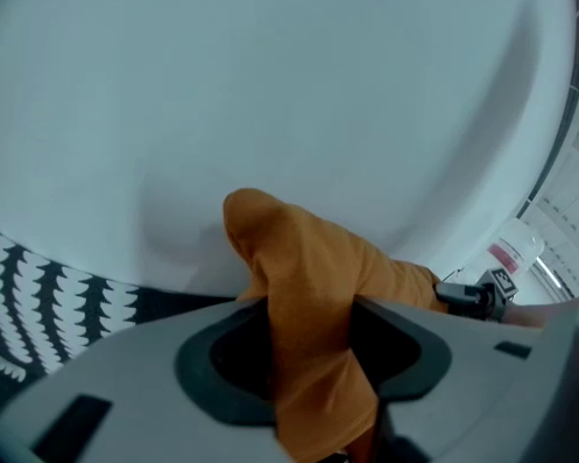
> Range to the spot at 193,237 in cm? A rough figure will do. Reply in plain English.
Somewhere near 17 centimeters.
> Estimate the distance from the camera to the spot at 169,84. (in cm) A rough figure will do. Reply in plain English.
Around 8 centimeters.
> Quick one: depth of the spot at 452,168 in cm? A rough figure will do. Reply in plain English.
It's 20 centimeters away.
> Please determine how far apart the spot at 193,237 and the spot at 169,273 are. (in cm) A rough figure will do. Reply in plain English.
About 7 centimeters, straight-line.
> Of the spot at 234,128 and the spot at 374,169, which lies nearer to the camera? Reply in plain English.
I'd say the spot at 234,128.
